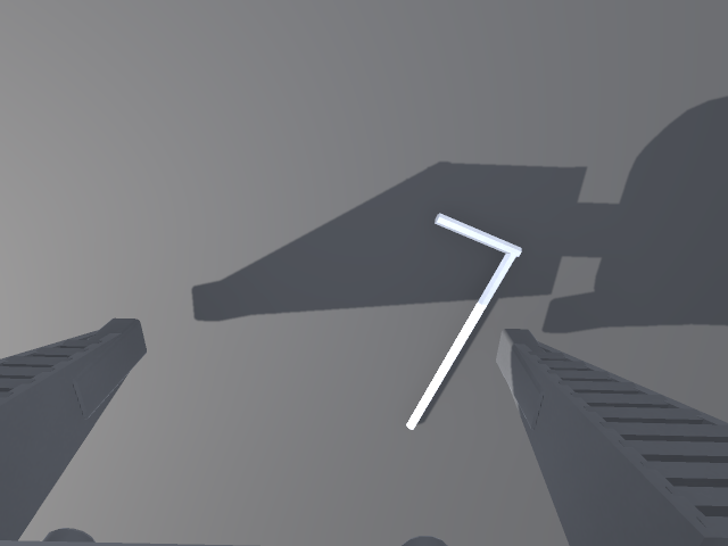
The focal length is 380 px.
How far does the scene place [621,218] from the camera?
0.346 ft

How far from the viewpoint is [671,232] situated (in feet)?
0.350

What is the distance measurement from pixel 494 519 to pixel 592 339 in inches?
3.24

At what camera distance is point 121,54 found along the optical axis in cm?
9.2

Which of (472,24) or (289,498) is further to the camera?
(289,498)

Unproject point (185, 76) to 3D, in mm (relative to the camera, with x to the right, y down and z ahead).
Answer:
(-43, -48, 94)

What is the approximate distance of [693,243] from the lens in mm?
108

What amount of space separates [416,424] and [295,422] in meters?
0.042

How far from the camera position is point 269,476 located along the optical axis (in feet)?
0.464

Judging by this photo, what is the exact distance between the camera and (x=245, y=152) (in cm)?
10.0

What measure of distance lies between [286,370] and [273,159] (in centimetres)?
6.6

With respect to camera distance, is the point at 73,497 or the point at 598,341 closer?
the point at 598,341

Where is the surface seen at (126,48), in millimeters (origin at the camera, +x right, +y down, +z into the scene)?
(-57, -54, 92)

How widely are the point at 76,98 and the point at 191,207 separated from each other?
0.120 ft

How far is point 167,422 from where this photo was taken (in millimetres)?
133

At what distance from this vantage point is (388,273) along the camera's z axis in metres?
0.112

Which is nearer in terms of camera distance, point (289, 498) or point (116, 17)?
point (116, 17)
